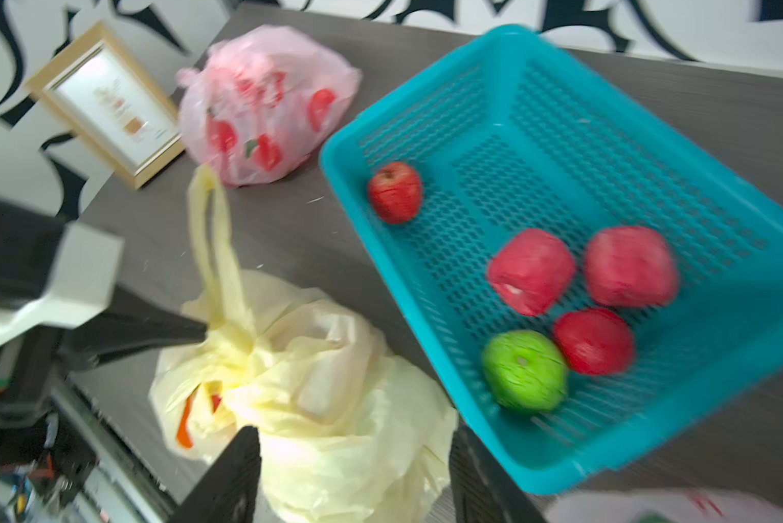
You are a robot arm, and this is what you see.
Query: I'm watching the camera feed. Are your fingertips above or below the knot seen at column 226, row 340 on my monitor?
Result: below
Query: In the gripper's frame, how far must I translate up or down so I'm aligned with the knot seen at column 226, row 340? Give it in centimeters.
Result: down 8.2 cm
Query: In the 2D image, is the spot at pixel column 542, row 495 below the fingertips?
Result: yes
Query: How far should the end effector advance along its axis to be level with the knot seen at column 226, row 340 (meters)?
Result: 0.132 m
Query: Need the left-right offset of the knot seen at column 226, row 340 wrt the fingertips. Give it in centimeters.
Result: left 10.0 cm
